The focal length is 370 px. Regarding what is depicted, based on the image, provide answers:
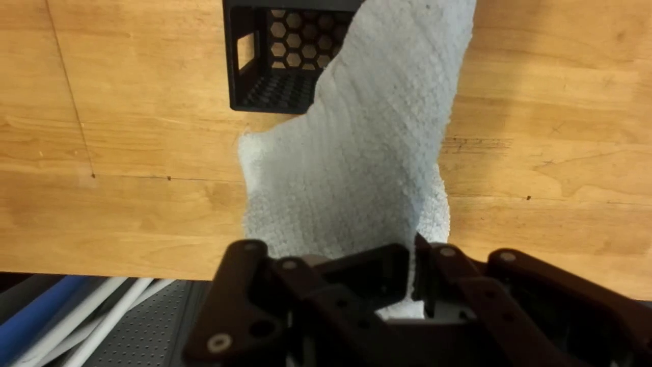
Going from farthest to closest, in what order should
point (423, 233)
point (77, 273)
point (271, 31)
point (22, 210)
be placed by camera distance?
1. point (77, 273)
2. point (22, 210)
3. point (271, 31)
4. point (423, 233)

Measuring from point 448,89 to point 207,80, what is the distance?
315 mm

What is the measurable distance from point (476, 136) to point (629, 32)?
17.0 centimetres

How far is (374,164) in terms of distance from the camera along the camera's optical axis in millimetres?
138

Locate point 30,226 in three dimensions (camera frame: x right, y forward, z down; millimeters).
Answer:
(-368, 464, 51)

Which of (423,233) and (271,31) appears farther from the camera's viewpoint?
(271,31)

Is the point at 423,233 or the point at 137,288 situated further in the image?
the point at 137,288

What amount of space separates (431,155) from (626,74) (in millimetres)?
386

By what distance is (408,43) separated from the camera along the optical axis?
12.8 centimetres

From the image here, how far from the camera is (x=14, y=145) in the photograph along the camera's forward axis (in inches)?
16.46

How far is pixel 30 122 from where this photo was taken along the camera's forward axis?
406mm

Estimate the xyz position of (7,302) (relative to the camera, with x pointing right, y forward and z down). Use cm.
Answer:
(-89.2, 104.2, 32.5)

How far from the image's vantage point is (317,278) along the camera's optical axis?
10.8 centimetres

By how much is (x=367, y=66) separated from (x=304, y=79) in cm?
23.9

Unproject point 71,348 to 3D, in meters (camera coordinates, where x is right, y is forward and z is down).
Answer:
(-0.627, 0.914, 0.399)

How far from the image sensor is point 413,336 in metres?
0.083

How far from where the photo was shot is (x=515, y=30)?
1.205 feet

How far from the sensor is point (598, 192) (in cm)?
45.0

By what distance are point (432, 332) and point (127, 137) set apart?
1.372 feet

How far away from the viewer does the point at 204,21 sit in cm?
36.2

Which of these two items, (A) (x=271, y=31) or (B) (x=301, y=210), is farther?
(A) (x=271, y=31)

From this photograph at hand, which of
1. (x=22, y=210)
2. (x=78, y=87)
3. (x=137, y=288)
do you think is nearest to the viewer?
(x=78, y=87)

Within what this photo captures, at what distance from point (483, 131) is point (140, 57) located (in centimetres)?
36.9
